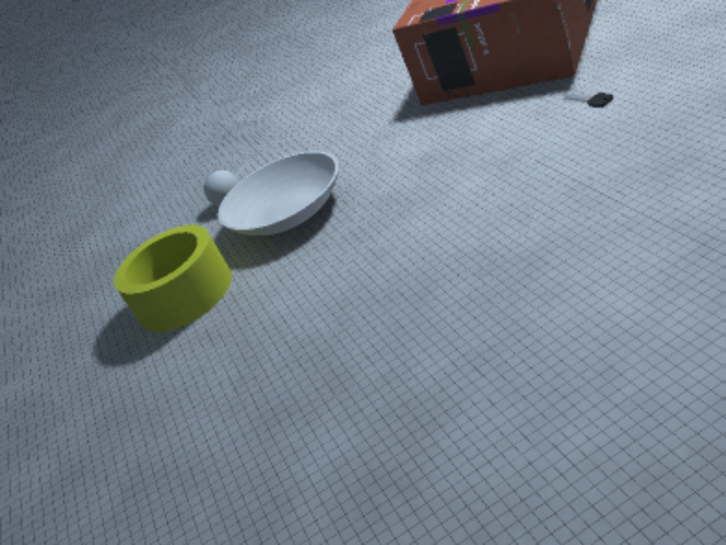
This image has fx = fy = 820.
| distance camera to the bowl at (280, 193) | 33.9 inches. |
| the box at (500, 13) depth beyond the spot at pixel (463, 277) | 6.5 inches. |
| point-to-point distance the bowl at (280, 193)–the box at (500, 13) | 11.4 inches. |
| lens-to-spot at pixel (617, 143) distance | 27.8 inches. |
